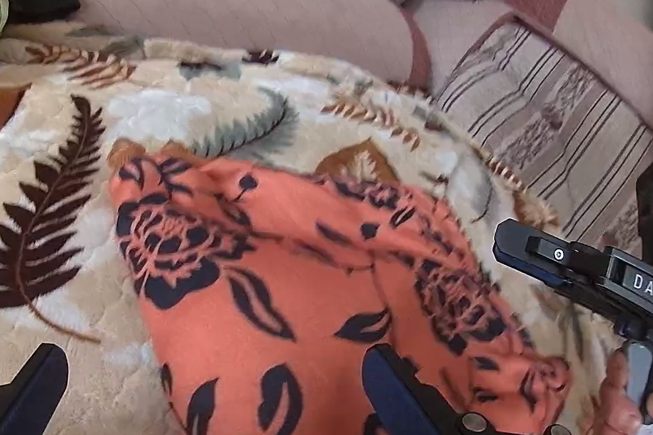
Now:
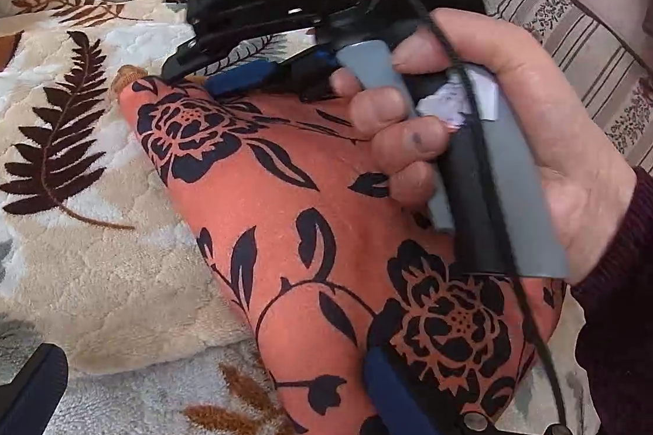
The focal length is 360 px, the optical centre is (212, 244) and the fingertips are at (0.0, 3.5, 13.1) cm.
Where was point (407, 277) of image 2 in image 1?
out of view
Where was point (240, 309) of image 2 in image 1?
out of view
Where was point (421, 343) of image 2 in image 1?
out of view
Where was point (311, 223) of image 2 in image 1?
[278, 381]
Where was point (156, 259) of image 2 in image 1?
[117, 378]
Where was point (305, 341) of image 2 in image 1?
out of view
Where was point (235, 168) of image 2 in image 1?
[208, 302]
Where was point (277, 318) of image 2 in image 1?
out of view
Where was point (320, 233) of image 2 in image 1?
[286, 392]
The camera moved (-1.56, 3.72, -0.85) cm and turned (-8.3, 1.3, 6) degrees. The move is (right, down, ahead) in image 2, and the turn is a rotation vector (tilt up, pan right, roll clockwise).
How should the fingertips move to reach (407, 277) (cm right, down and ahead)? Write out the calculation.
In image 1: out of view, so can't triangulate
Depth by eye ~ 12.7 cm
Right of the camera ~ 7.7 cm
Down from the camera ~ 1.3 cm
From the fingertips = (right, down, depth) - fingertips = (7.7, 1.3, 12.7) - (0.0, 3.5, 13.1) = (7.7, -2.2, -0.4) cm
Would the fingertips close on that exact spot? no
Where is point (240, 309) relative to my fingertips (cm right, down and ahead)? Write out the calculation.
In image 1: out of view, so can't triangulate
Depth by eye ~ 14.6 cm
Right of the camera = (x - centre x) * depth / focal length = (240 - 212) * 14.6 / 360 = 1.1 cm
Down from the camera = (y - centre y) * depth / focal length = (309 - 244) * 14.6 / 360 = 2.6 cm
From the fingertips = (right, down, depth) - fingertips = (1.1, 2.6, 14.6) - (0.0, 3.5, 13.1) = (1.1, -0.9, 1.5) cm
Would the fingertips close on that exact spot? no
